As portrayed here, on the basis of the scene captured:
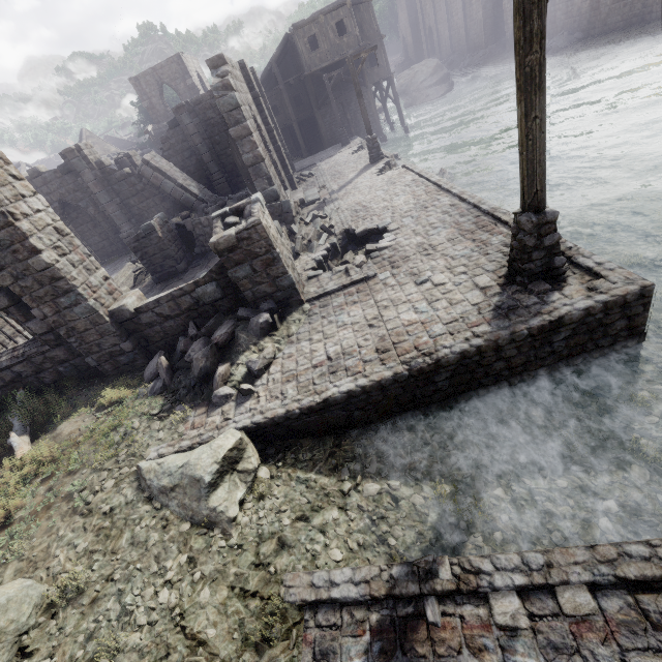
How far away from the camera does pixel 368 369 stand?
19.7 ft

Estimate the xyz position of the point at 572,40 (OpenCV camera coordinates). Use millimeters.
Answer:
(22210, -26680, 30438)

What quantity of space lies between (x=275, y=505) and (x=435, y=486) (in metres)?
2.50

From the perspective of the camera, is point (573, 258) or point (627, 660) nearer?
point (627, 660)

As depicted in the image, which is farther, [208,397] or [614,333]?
[208,397]

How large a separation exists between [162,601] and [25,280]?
24.5 feet

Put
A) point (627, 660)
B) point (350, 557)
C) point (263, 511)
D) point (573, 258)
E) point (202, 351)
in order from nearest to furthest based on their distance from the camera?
point (627, 660)
point (350, 557)
point (263, 511)
point (573, 258)
point (202, 351)

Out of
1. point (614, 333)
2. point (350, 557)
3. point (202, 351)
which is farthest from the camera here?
point (202, 351)

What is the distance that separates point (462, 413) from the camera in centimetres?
609

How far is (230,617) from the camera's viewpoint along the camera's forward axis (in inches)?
158

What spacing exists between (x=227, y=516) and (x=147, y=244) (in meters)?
10.9

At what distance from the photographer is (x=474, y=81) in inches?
1507

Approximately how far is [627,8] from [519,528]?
4064 centimetres

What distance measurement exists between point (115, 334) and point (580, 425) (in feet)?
33.7

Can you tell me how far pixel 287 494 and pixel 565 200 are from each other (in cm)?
1324

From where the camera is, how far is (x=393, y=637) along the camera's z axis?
359cm

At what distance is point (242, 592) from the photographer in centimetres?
421

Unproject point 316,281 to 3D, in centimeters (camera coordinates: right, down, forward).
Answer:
(-43, -142, 958)

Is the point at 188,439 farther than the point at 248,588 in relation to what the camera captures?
Yes

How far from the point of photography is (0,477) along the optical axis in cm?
682

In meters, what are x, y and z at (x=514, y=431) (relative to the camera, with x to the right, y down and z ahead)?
(3.10, 1.70, 5.59)

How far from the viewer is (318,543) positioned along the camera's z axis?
468 cm

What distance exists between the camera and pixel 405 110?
4169cm
